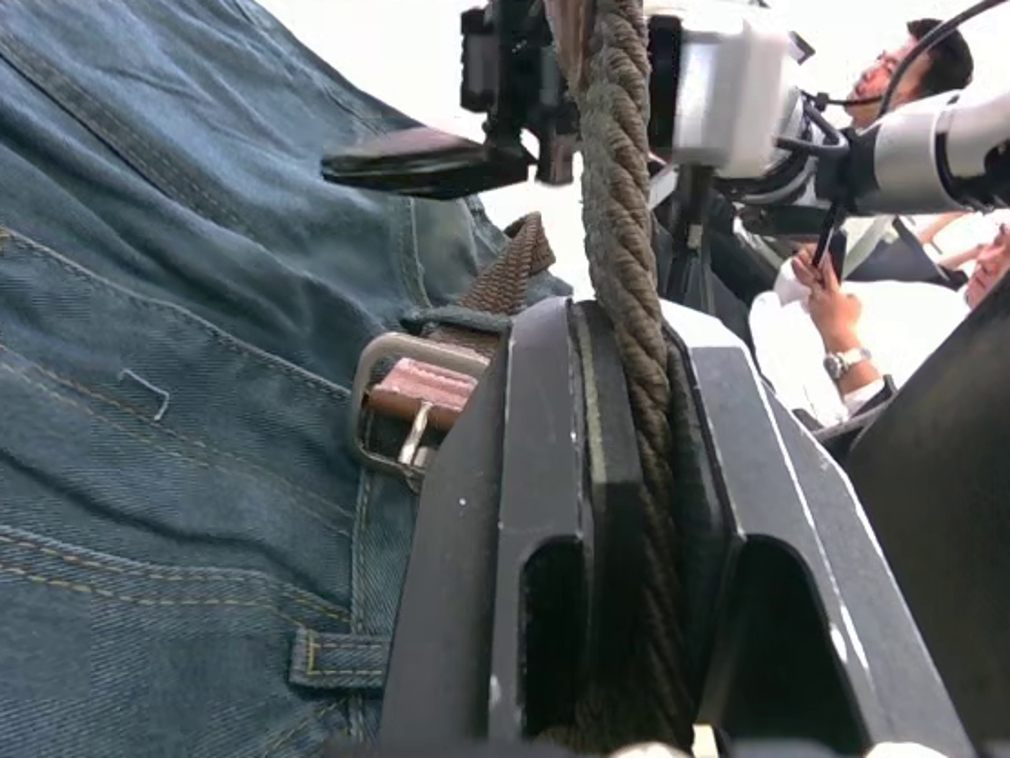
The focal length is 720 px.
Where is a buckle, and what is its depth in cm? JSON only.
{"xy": [429, 386], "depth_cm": 22.7}
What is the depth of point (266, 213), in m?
0.284
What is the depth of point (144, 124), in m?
0.263
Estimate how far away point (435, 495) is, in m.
0.062
